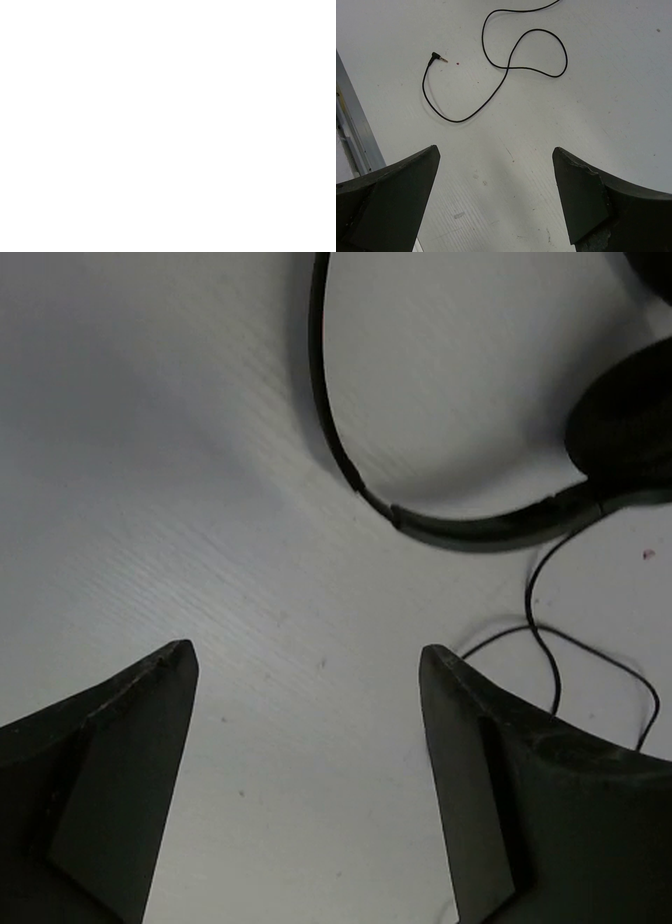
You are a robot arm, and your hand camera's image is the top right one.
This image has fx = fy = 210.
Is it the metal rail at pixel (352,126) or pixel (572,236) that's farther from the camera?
The metal rail at pixel (352,126)

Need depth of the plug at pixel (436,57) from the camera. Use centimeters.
Around 33.3 cm

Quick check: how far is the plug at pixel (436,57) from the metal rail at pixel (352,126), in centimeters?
Around 16.3 cm

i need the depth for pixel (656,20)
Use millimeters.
Around 345 mm

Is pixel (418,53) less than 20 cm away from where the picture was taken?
Nope

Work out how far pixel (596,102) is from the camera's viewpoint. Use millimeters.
Around 302 mm

